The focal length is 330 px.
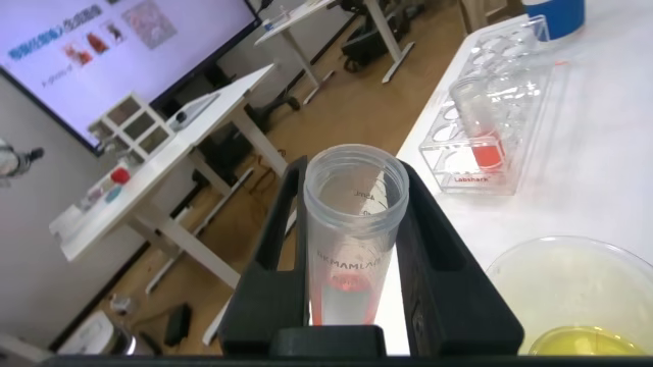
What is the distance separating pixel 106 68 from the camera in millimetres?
2371

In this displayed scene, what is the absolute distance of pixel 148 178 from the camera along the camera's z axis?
134.7 centimetres

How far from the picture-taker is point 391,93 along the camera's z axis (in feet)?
7.68

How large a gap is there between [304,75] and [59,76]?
2.48 m

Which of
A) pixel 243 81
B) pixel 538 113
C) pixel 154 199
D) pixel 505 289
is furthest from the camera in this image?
pixel 154 199

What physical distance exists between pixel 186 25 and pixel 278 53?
128.9cm

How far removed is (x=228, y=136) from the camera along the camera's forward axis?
3.16 meters

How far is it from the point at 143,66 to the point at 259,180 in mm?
1266

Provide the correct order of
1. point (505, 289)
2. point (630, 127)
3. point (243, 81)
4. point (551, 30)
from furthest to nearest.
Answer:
point (243, 81) → point (551, 30) → point (630, 127) → point (505, 289)

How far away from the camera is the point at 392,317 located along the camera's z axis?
31.3cm

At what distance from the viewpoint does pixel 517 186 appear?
0.34m

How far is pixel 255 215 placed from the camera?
217.5cm

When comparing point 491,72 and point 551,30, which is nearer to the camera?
point 491,72

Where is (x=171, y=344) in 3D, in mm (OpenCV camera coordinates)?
(-748, 812, 1643)

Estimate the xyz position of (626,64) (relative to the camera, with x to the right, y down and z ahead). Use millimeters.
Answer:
(350, -135, 373)

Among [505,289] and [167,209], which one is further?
[167,209]

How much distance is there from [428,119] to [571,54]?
0.659 ft

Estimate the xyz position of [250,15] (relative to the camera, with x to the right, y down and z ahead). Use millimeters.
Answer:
(-674, -1602, 3148)

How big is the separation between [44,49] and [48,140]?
2.151ft

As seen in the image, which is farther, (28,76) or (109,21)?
(109,21)

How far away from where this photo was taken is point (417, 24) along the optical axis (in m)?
3.06

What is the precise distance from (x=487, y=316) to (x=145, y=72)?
2.97m

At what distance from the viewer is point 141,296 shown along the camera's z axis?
226.5cm
